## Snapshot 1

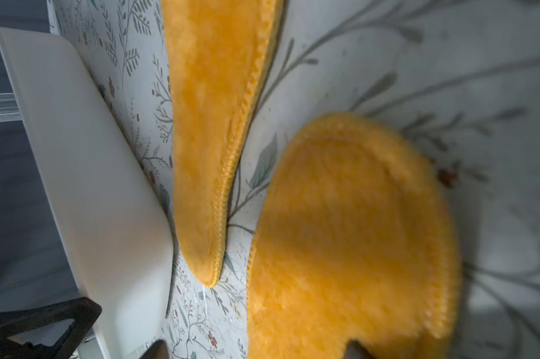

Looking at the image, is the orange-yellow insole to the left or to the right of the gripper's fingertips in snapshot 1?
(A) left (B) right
(B)
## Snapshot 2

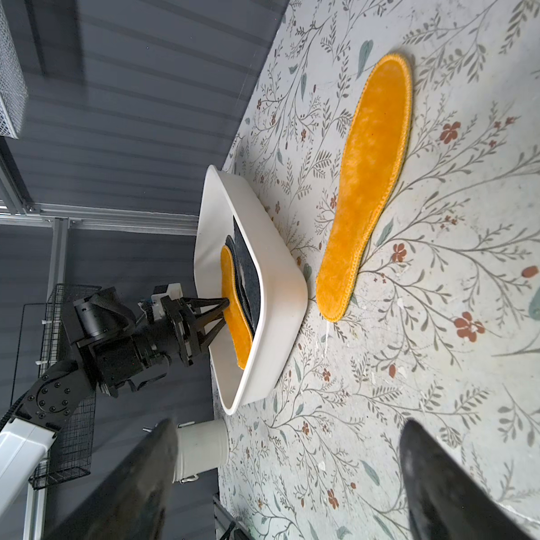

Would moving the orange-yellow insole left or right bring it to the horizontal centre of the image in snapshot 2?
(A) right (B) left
(B)
